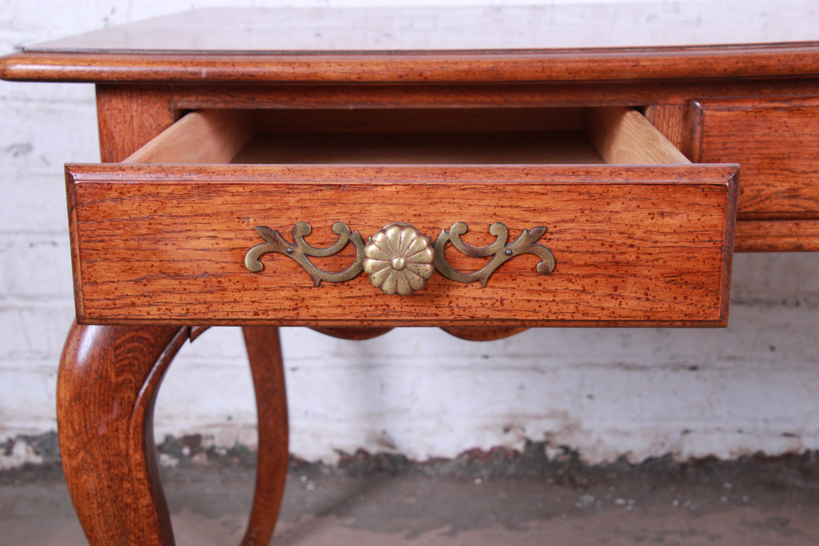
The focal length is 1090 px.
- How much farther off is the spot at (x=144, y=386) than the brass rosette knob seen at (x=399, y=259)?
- 13.4 cm.
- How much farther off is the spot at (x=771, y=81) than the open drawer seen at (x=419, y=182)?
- 10.9 cm.
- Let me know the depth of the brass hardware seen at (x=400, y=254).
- 60.0 cm.
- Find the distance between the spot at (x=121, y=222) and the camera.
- 60.6 cm.
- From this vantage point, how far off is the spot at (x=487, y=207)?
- 60.3 cm.
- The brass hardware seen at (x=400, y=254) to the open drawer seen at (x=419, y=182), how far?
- 4.1 cm.
